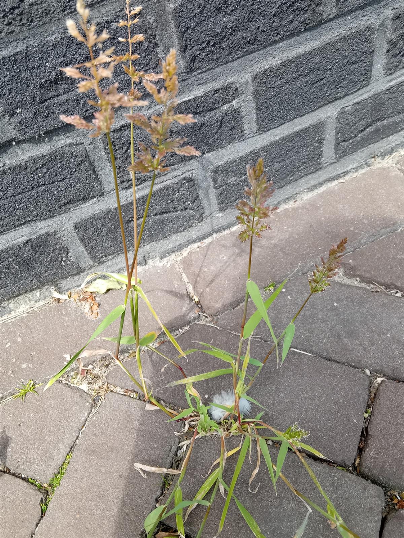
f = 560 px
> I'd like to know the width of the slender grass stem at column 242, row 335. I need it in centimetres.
0.2 cm.
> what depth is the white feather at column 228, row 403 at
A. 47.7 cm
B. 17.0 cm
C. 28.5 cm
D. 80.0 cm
A
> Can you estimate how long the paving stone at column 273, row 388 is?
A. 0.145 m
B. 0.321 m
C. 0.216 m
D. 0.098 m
C
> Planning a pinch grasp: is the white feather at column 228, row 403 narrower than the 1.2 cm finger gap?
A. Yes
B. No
B
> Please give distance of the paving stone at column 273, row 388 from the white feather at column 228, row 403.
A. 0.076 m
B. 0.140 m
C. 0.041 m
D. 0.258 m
C
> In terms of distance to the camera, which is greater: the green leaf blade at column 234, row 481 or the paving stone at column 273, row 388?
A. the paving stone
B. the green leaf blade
A
